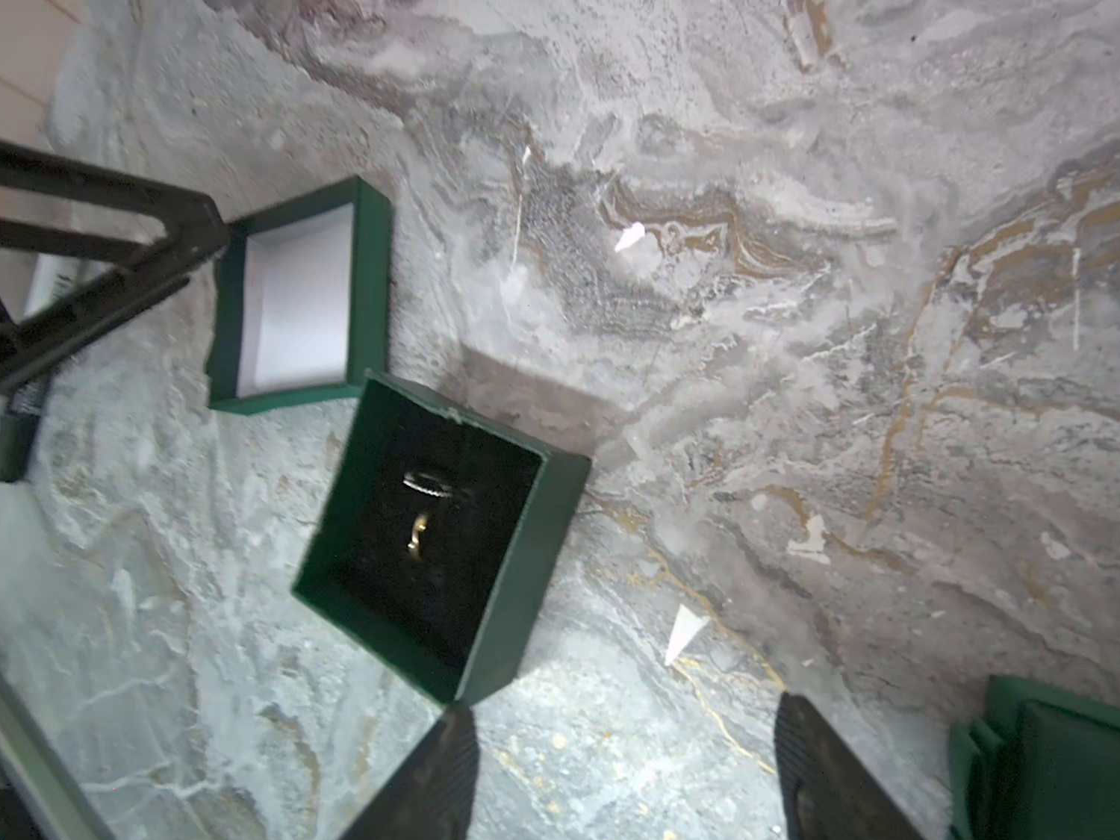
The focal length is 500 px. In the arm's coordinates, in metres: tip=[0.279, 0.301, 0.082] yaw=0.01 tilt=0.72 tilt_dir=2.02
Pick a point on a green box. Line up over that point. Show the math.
Green box: at (440, 614)
Going straight down, the gripper lands at: (712, 651)
Offset right in the image ~ -0.093 m
Offset up in the image ~ 0.008 m
Image right, in the arm's axes = (cos(yaw), sin(yaw)) = (cos(0.01), sin(0.01)) = (1.000, 0.010)
Image up, in the arm's axes = (-sin(yaw), cos(yaw)) = (-0.010, 1.000)
Move = offset right * image right + offset up * image up = -0.093 * (1.000, 0.010) + 0.008 * (-0.010, 1.000) = (-0.093, 0.007) m
Target = tip + move = (0.279, 0.301) + (-0.093, 0.007) = (0.186, 0.308) m
Length of the move = sqrt((-0.093)**2 + 0.007**2) = 0.093 m
Lined up before the move (within 0.02 m)? 0.093 >= 0.02, so no
